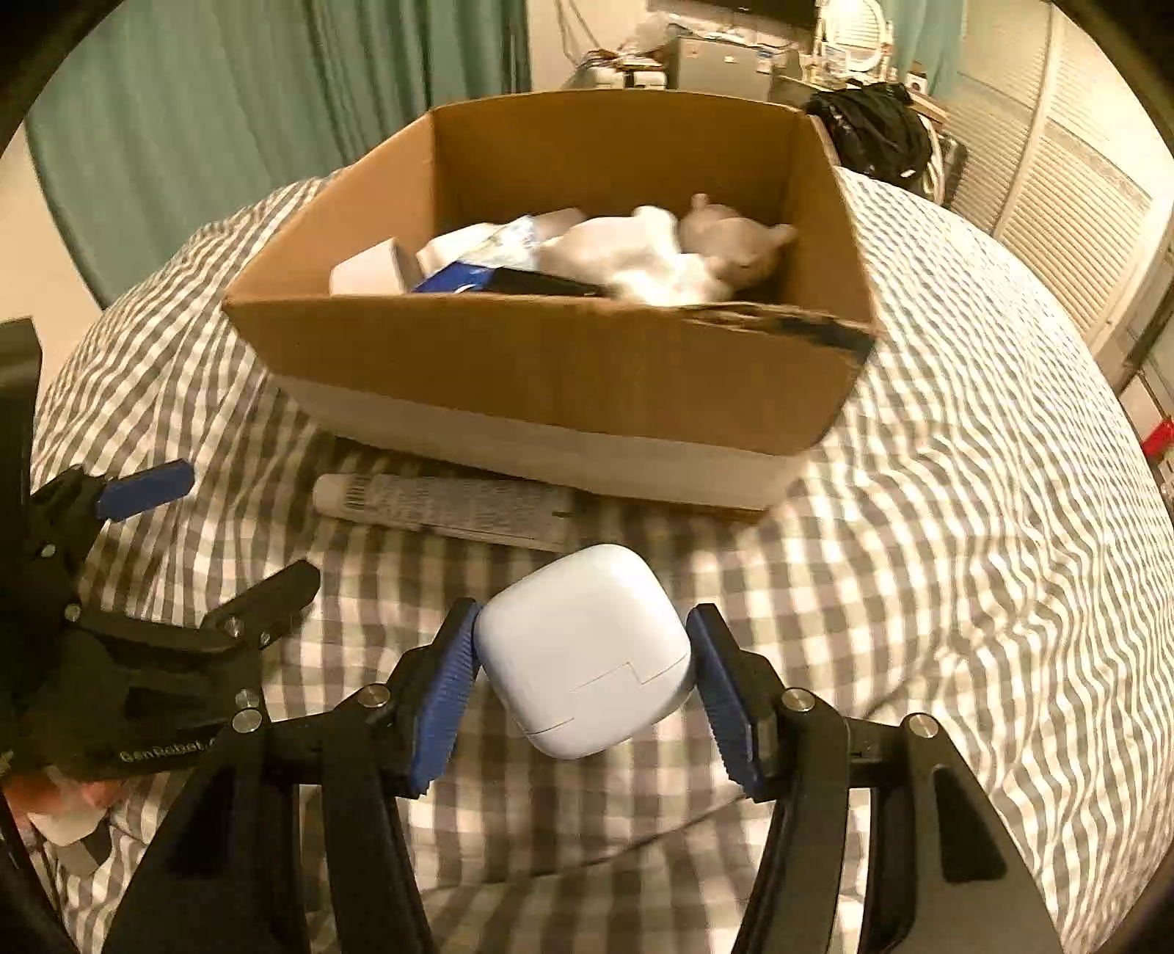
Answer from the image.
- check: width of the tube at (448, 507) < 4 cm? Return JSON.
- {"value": true}
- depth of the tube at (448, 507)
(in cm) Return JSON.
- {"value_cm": 18.2}
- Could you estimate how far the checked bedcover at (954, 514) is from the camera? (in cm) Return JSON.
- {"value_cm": 16.4}
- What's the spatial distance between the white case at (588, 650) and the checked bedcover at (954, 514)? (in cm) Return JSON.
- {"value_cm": 19.1}
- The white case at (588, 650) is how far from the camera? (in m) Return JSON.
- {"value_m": 0.102}
